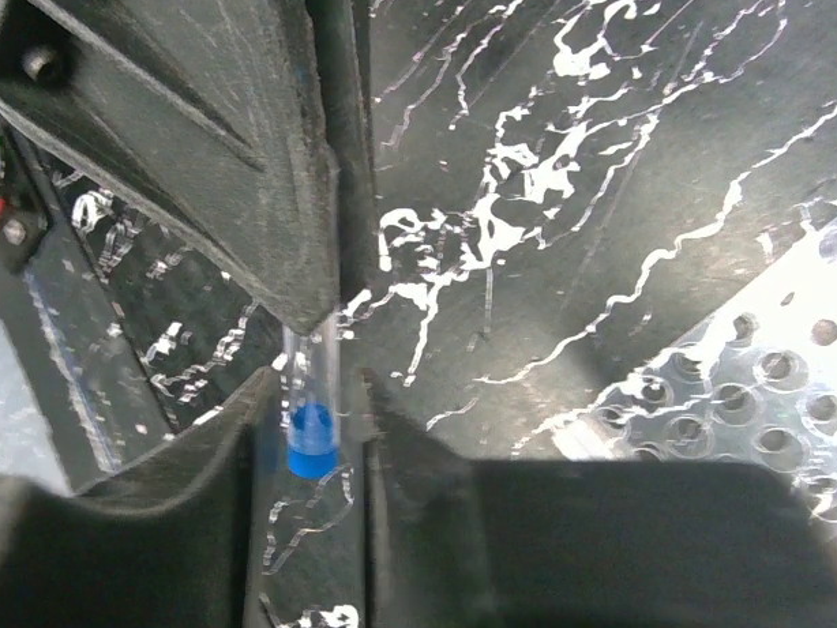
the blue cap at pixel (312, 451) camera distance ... 14.2 cm
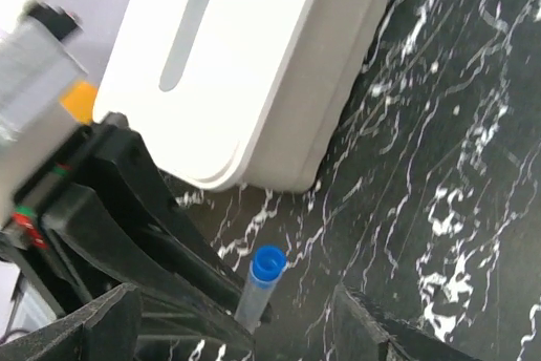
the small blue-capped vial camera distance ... 18.5 cm
